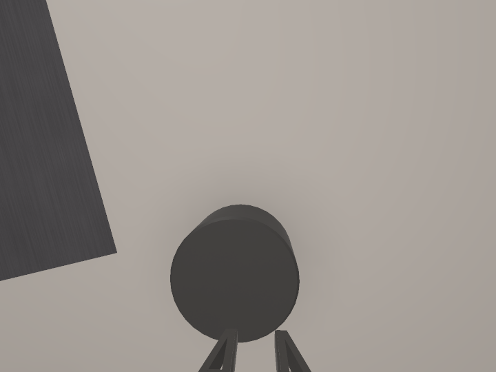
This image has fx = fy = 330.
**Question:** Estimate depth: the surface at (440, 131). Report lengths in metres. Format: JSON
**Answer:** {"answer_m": 0.184}

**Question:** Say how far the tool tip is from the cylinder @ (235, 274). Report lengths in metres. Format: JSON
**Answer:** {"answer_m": 0.035}

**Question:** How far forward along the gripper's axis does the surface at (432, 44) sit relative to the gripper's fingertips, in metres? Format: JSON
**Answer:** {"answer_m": 0.078}

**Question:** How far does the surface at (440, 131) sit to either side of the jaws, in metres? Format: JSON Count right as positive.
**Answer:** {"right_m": 0.103}

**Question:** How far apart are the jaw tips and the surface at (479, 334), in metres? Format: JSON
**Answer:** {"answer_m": 0.154}

